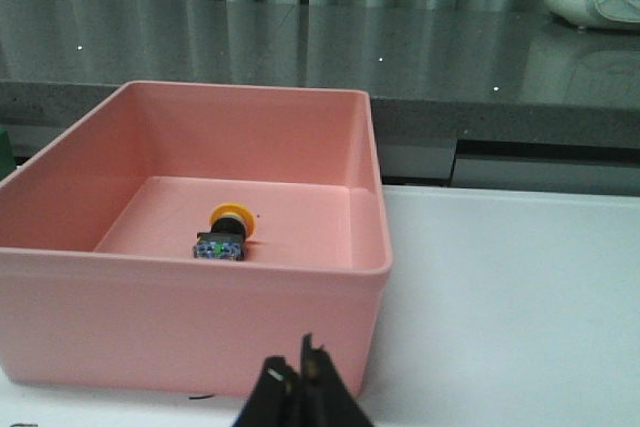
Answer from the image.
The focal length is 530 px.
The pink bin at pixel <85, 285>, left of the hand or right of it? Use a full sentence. Measured against the claw, the pink bin at pixel <85, 285> lies left.
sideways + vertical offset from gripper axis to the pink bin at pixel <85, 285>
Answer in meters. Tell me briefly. Move 0.111 meters to the left and 0.047 meters down.
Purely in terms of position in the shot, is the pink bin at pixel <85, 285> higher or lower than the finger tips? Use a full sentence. The pink bin at pixel <85, 285> is higher in the shot.
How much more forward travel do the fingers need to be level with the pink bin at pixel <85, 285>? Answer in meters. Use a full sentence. Projected onto the approach axis, the distance from the fingertips to the pink bin at pixel <85, 285> comes to 0.159 meters.
